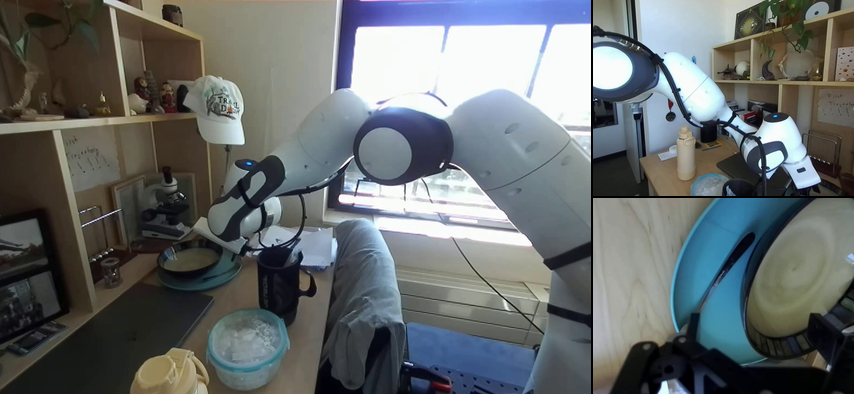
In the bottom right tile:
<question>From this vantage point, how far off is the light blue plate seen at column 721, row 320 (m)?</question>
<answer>approximately 0.24 metres</answer>
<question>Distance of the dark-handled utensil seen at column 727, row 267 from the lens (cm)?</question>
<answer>approximately 21 centimetres</answer>
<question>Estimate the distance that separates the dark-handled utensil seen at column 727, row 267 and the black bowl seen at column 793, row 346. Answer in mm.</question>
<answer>approximately 133 millimetres</answer>
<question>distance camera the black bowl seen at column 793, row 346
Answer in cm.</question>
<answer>approximately 25 centimetres</answer>
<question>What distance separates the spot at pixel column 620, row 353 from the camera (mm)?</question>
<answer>approximately 209 millimetres</answer>
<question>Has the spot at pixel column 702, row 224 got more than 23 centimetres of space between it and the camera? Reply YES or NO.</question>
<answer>NO</answer>
